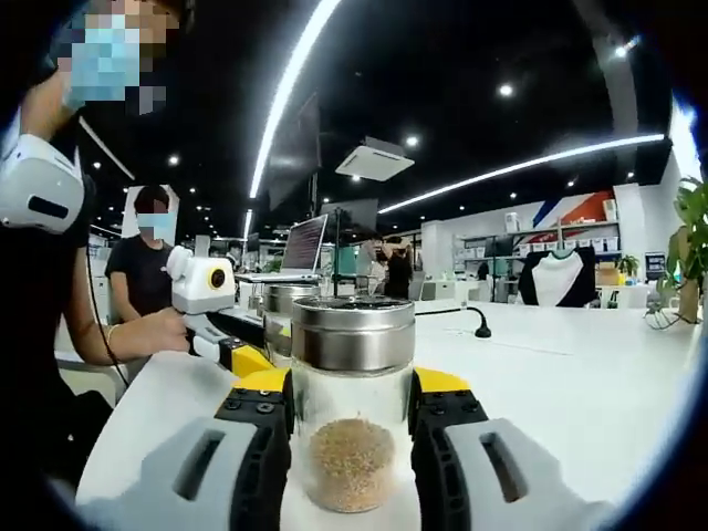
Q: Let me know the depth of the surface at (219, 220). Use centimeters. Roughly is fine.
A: 586 cm
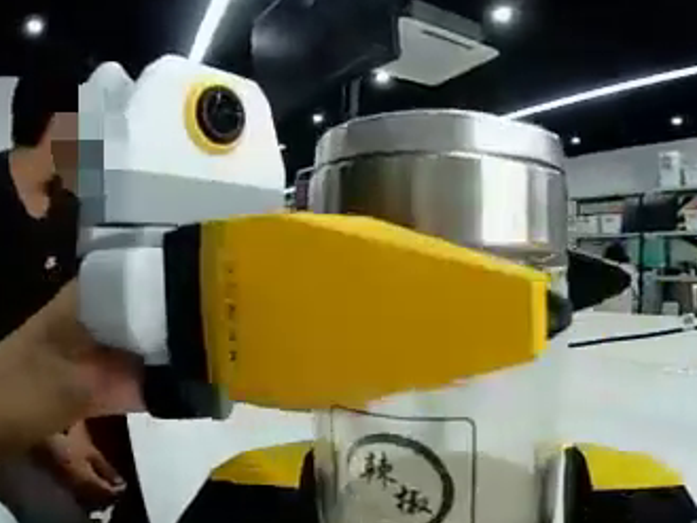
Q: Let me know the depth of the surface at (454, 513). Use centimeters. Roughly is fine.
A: 7 cm
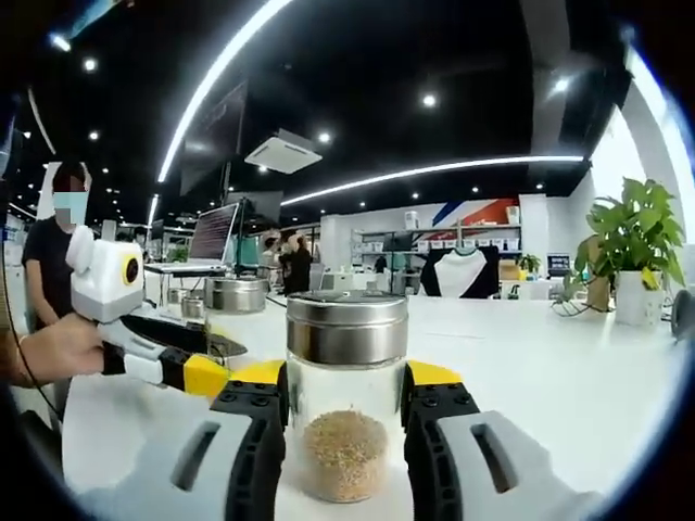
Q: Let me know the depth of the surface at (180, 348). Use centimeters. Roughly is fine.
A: 17 cm
